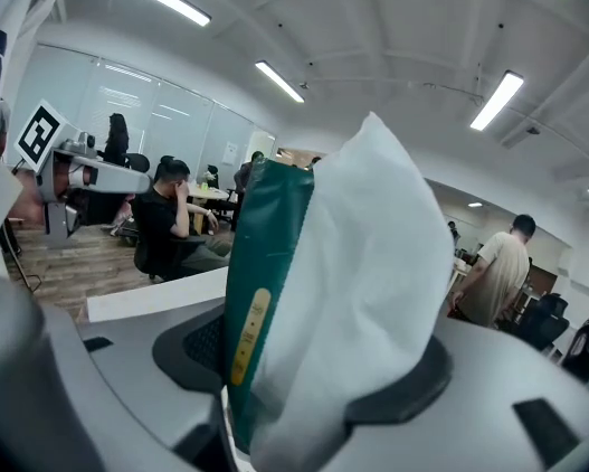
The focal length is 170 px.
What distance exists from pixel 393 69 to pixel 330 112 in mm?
1904

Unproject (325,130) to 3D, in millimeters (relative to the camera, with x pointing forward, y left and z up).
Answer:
(3637, -761, 2596)

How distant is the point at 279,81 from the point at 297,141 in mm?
1957

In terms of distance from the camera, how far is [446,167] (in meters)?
2.455

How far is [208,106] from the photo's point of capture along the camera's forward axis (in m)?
2.500

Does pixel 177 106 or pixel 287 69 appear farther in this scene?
pixel 287 69

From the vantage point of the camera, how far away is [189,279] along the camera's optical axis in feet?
2.151

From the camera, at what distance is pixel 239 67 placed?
246.0 cm

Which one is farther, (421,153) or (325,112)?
(325,112)

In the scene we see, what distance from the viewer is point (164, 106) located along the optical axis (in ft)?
6.436

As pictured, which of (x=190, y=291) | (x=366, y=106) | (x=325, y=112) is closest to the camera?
(x=190, y=291)

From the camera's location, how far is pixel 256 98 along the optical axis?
123.57 inches

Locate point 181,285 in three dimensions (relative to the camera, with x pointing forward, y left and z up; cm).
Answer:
(60.2, 44.6, -20.5)

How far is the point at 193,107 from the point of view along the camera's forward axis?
232.2 centimetres

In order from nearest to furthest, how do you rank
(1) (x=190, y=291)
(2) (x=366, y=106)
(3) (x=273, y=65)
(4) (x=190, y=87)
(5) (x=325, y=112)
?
(1) (x=190, y=291) → (4) (x=190, y=87) → (3) (x=273, y=65) → (2) (x=366, y=106) → (5) (x=325, y=112)

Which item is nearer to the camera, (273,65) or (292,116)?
(273,65)

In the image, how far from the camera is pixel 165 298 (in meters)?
0.516

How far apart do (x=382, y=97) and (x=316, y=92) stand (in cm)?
157.1

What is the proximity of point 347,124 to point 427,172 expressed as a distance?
2.112m

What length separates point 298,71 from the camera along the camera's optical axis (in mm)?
2584

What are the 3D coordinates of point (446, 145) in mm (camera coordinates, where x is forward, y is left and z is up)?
(2362, -3058, 1736)

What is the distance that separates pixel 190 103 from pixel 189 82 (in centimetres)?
40.1

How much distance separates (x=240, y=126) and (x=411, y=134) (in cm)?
373.6
